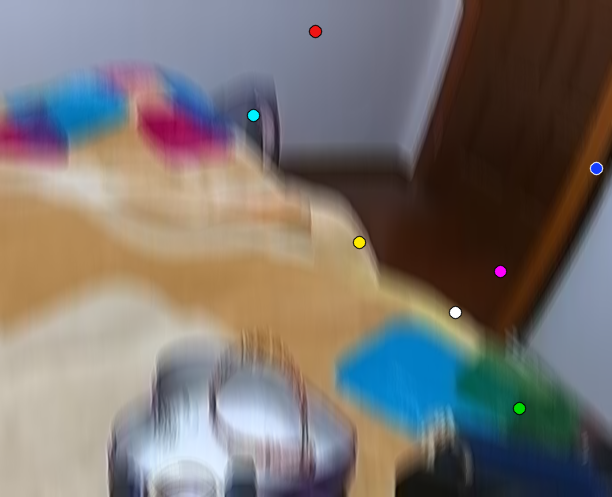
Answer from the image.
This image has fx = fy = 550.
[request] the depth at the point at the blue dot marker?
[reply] about 1.0 metres
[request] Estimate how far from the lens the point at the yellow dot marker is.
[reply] about 0.6 metres
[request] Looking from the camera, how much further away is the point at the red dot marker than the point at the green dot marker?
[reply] about 1.4 metres
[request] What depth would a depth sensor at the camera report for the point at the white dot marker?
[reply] about 1.6 metres
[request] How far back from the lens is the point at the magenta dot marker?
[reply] about 1.9 metres
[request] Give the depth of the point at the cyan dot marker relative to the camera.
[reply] about 1.5 metres
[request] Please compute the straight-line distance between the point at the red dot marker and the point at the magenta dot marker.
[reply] about 1.0 metres
